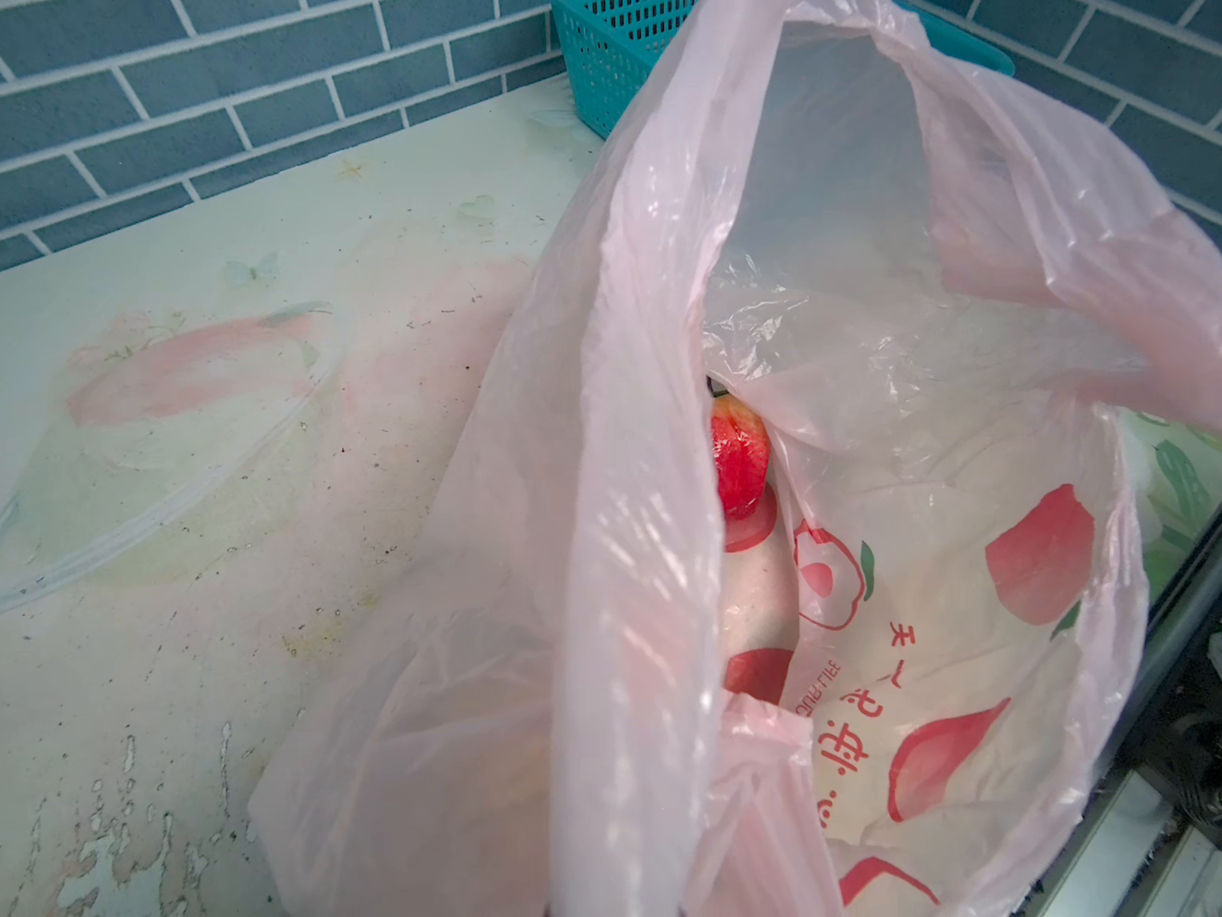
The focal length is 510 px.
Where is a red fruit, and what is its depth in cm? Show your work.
Location: (741, 441)
Edge pixels: (735, 397), (750, 515)
Size in the image = √((750 - 735)² + (515 - 397)²) = 119 px
Physical size ≈ 6.6 cm
Depth = focal length · physical size / size in the image = 510 · 6.6 / 119 = 28.3 cm
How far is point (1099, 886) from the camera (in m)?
0.249
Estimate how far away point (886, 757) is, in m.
0.197
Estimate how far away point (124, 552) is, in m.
0.311
